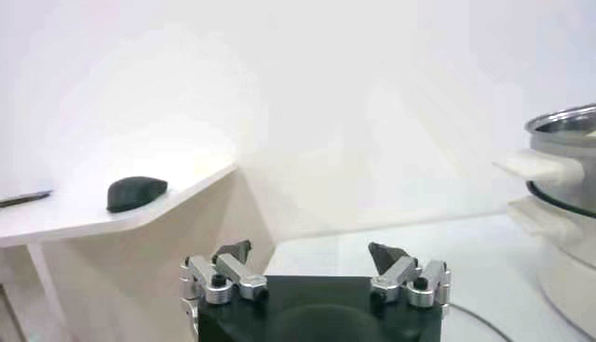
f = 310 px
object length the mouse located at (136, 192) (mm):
89
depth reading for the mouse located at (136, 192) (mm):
433
